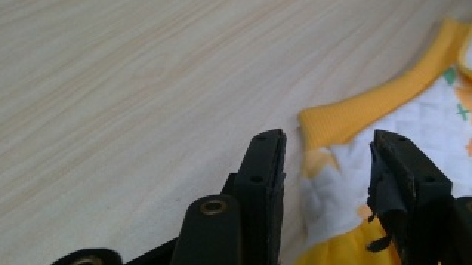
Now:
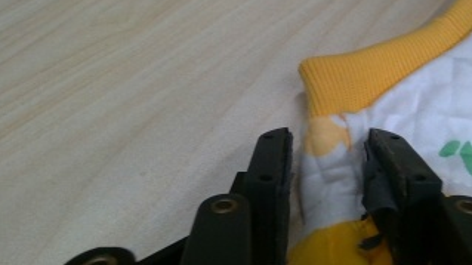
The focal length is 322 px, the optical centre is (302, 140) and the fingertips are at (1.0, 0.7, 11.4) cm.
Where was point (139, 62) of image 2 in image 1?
[172, 109]
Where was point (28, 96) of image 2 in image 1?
[90, 135]
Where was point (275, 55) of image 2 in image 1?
[279, 103]
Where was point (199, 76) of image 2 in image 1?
[219, 120]
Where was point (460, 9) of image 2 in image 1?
[425, 63]
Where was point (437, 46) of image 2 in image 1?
[406, 93]
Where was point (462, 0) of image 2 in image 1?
[426, 56]
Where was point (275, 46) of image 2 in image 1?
[279, 96]
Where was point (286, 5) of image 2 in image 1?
[288, 60]
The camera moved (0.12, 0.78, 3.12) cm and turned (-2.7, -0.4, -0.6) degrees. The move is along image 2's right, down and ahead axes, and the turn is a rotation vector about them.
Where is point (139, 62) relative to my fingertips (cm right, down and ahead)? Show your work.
Match in image 1: (172, 109)
Lens distortion: small
Without the rotation = (172, 109) rotated by (2.7, 0.4, 0.6) degrees = (174, 92)
Shift in x = 174 - 139 = 35 px
Pixels from centre = 174 - 302 = -128 px
Depth = (focal length × move right - pixels from centre × move ahead) / shift = (322 × 0.12 - (-128) × 3.12) / 35 = (38.64 - (-399.36)) / 35 = 438 / 35 = 12.5 cm
Right of the camera = (x - centre x) × depth / focal length = (139 - 302) × 12.5 / 322 = -6.3 cm
Down from the camera = (y - centre y) × depth / focal length = (62 - 140) × 12.5 / 322 = -3.0 cm
Offset = (right, down, depth) - fingertips = (-6.3, -3.0, 12.5) - (1.0, 0.7, 11.4) = (-7.3, -3.7, 1.1) cm
Between the fingers? no
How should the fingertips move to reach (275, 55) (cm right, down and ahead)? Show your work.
Match in image 1: (279, 103)
Lens distortion: small
Without the rotation = (279, 103) rotated by (2.7, 0.4, 0.6) degrees = (282, 87)
Shift in y = 87 - 55 = 32 px
Pixels from centre = 87 - 140 = -53 px
Depth = (focal length × move down - pixels from centre × move ahead) / shift = (322 × 0.78 - (-53) × 3.12) / 32 = (251.16 - (-165.36)) / 32 = 416.52 / 32 = 13.0 cm
Right of the camera = (x - centre x) × depth / focal length = (275 - 302) × 13.0 / 322 = -1.1 cm
Down from the camera = (y - centre y) × depth / focal length = (55 - 140) × 13.0 / 322 = -3.4 cm
Offset = (right, down, depth) - fingertips = (-1.1, -3.4, 13.0) - (1.0, 0.7, 11.4) = (-2.1, -4.1, 1.6) cm
Between the fingers? no
